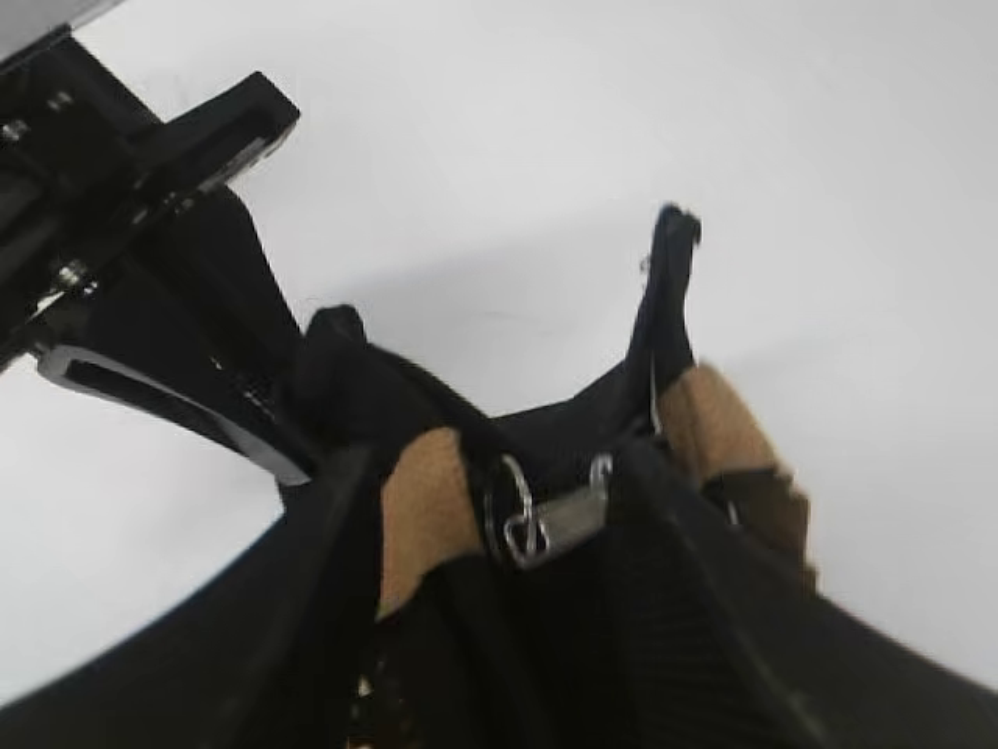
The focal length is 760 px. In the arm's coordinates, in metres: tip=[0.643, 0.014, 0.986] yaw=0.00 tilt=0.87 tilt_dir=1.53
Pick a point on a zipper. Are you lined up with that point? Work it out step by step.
Zipper: pixel (546, 517)
Going straight down, the gripper lands at: (484, 542)
Gap right in the image ≈ 0.012 m
Gap up in the image ≈ 0.005 m
Image right, in the arm's axes = (cos(yaw), sin(yaw)) = (cos(0.00), sin(0.00)) = (1.000, 0.000)
Image up, in the arm's axes = (-sin(yaw), cos(yaw)) = (0.000, 1.000)
Move = gap right × image right + gap up × image up = 0.012 × (1.000, 0.000) + 0.005 × (0.000, 1.000) = (0.012, 0.005) m
New position = tip + move = (0.643, 0.014) + (0.012, 0.005) = (0.655, 0.019) m
Length of the move = √(0.012² + 0.005²) = 0.013 m
Lined up (within 0.02 m)? 0.013 < 0.02, so yes
